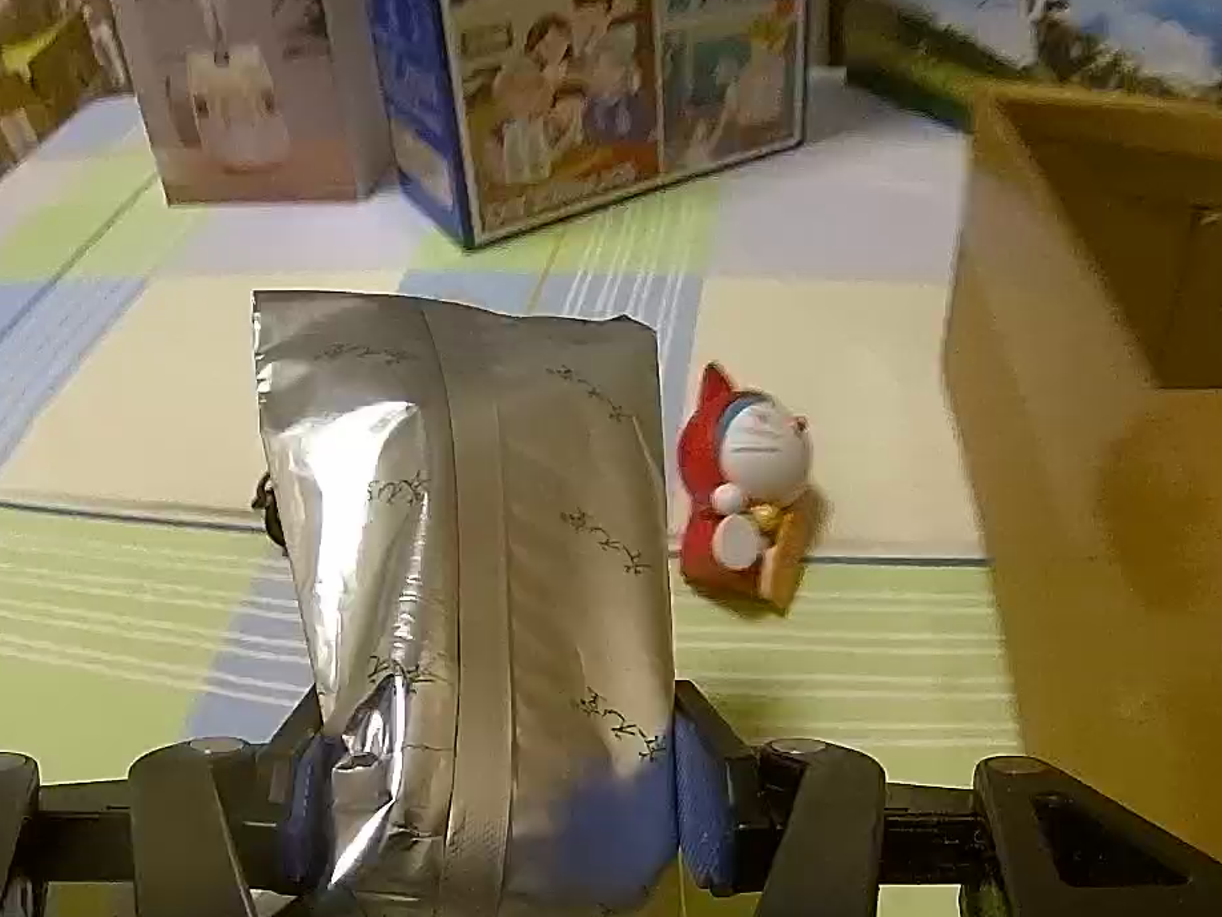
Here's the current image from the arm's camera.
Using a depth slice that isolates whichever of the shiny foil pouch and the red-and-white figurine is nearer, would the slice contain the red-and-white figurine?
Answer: No.
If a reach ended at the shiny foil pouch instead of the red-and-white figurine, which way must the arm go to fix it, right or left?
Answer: Right.
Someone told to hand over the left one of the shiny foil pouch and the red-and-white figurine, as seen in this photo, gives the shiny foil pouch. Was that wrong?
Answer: No.
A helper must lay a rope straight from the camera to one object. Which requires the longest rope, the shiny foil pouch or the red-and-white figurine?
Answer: The red-and-white figurine.
